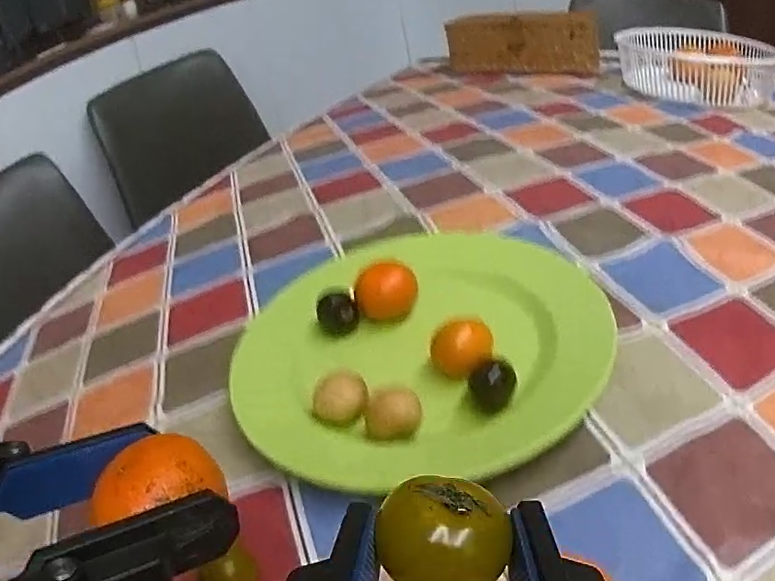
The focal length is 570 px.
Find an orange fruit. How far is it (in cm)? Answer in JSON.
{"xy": [462, 343], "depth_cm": 29.2}
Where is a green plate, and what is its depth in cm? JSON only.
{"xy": [550, 318], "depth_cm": 32.3}
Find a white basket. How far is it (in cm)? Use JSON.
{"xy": [662, 61], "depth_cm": 66.3}
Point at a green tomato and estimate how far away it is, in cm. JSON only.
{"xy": [442, 534], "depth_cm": 10.9}
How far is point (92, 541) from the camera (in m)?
0.100
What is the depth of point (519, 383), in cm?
29.4
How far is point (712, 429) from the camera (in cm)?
26.0
